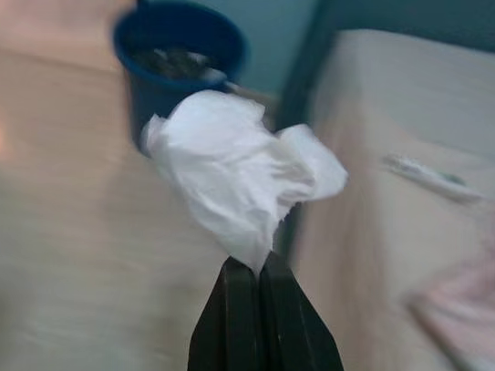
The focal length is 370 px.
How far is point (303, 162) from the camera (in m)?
0.104
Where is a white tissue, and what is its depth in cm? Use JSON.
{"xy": [240, 177], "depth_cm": 9.7}
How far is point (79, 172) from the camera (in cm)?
84.8
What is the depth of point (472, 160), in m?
0.464
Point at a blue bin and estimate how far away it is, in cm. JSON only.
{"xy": [162, 25], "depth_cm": 87.4}
